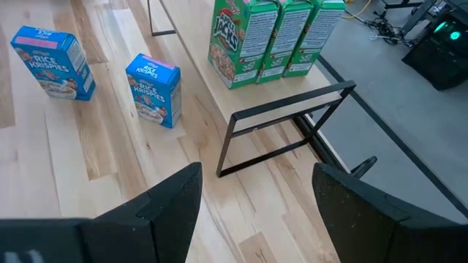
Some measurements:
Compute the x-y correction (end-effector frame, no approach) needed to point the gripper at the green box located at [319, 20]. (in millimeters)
89 millimeters to the right, 83 millimeters up
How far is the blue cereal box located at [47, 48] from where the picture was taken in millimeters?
348 millimeters
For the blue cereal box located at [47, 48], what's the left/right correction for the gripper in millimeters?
293 millimeters to the left
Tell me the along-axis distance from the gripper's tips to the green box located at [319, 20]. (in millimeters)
222 millimeters
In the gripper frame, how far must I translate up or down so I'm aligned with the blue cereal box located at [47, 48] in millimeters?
51 millimeters up
